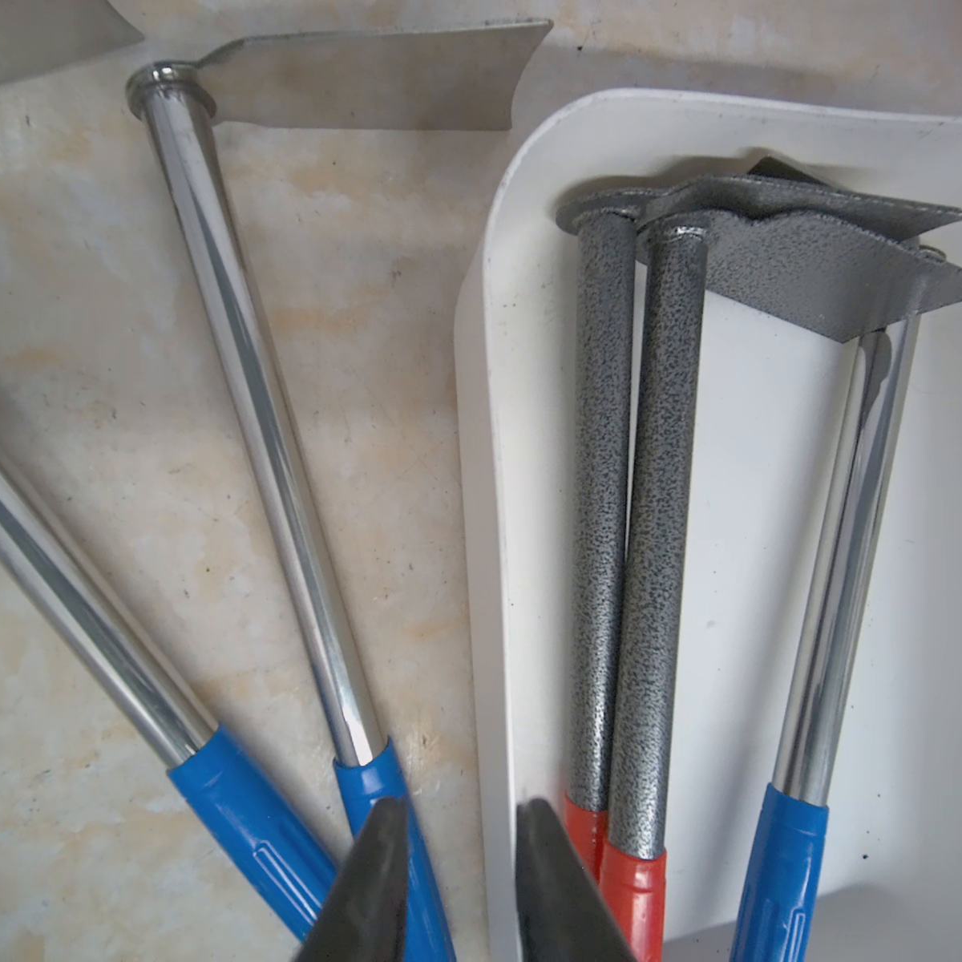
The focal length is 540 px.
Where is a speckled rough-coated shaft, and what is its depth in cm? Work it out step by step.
Pixel: (677, 238)
Endpoints: (639, 858), (675, 216)
Size in the image = √((675 - 639)² + (858 - 216)²) = 643 px
True size ≈ 23.3 cm
Depth = focal length · true size / size in the image = 540 · 23.3 / 643 = 19.6 cm
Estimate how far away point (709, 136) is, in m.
0.178
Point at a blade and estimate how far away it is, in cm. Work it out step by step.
Pixel: (393, 78)
Endpoints: (209, 92), (520, 75)
Size in the image = √((520 - 209)² + (92 - 75)²) = 311 px
True size ≈ 11.0 cm
Depth = focal length · true size / size in the image = 540 · 11.0 / 311 = 19.1 cm
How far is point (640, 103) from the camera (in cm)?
16.0
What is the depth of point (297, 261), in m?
0.215
